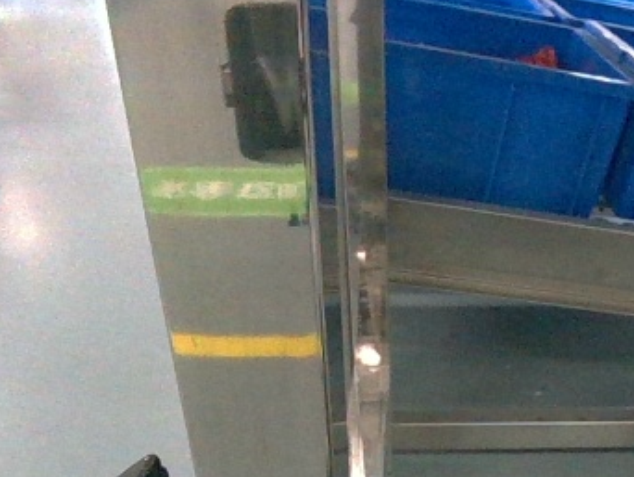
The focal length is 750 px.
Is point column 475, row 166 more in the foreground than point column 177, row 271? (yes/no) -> no
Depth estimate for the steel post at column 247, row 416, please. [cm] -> Close to 18.4 centimetres.
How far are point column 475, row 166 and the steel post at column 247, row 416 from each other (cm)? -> It comes to 69.3 centimetres.
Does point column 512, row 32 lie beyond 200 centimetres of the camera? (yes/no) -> no
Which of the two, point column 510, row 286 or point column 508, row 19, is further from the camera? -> Point column 508, row 19 sits farther back.
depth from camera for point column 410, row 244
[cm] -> I'd say 83.1 centimetres.
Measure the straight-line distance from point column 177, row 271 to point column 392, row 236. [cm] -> 66.5 centimetres
